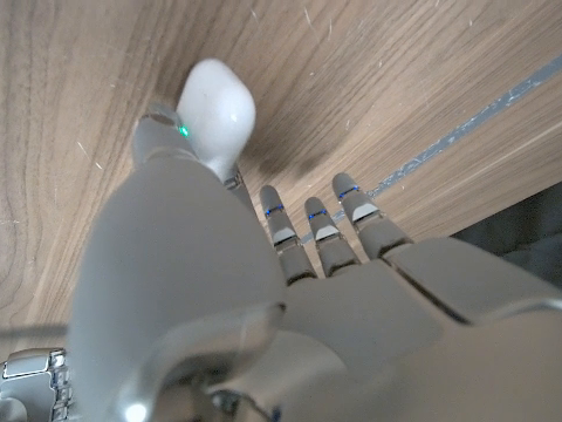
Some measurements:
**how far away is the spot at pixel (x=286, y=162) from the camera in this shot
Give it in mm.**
216

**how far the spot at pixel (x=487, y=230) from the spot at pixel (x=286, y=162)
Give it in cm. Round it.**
40

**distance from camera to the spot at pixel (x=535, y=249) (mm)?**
416

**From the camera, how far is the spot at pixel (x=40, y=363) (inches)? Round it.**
12

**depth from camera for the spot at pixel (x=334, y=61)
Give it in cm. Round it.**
16

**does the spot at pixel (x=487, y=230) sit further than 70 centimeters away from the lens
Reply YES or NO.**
NO

